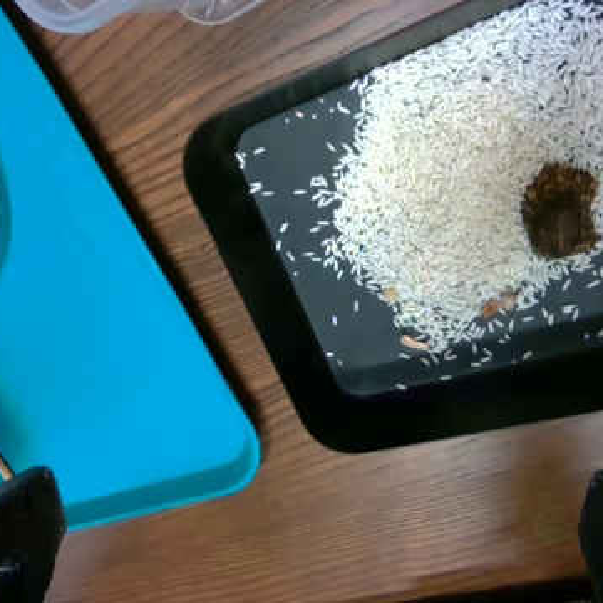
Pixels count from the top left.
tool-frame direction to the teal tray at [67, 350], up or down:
down
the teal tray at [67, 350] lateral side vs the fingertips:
left
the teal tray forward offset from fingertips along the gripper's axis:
24.7 cm
